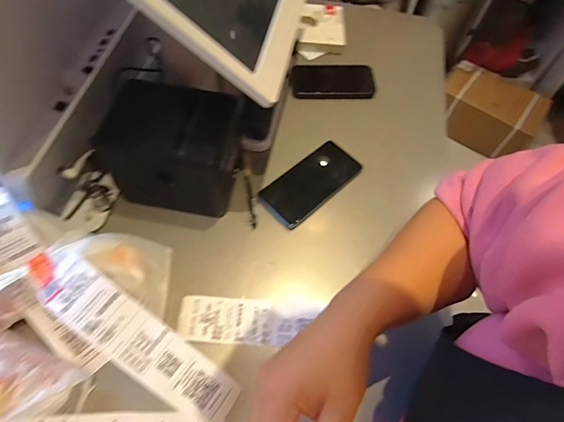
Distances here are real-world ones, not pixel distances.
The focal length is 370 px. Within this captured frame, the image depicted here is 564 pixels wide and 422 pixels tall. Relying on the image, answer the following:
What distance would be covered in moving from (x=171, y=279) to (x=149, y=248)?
1.95 inches

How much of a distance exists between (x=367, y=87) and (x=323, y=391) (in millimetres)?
557

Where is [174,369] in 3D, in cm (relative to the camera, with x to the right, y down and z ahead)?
(-11.2, 16.6, 38.4)

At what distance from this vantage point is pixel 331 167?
0.58 metres

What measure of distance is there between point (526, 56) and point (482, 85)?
291 millimetres

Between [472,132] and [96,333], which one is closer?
[96,333]

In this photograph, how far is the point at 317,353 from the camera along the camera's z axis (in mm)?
251

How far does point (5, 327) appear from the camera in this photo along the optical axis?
16.75 inches

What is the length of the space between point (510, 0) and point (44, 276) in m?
1.85

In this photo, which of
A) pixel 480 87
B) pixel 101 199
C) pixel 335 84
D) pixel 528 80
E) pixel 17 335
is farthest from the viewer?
pixel 528 80

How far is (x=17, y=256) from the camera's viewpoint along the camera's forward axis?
0.40 m

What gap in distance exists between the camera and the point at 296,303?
468 mm

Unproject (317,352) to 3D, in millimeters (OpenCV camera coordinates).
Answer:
(24, 97, 251)

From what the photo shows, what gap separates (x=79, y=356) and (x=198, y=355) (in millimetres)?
145

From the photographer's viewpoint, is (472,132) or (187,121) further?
(472,132)

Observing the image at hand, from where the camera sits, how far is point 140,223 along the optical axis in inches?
20.56

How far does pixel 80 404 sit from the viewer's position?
0.40 m

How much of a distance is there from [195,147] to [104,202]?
17.6 centimetres

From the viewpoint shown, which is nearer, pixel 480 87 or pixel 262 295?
pixel 262 295

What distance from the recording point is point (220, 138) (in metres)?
0.46

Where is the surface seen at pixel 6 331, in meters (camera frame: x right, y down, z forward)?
(-0.314, 0.138, 0.418)

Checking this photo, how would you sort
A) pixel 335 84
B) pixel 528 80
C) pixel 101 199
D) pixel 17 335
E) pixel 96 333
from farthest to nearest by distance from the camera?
pixel 528 80
pixel 335 84
pixel 101 199
pixel 17 335
pixel 96 333

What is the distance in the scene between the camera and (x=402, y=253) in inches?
12.30
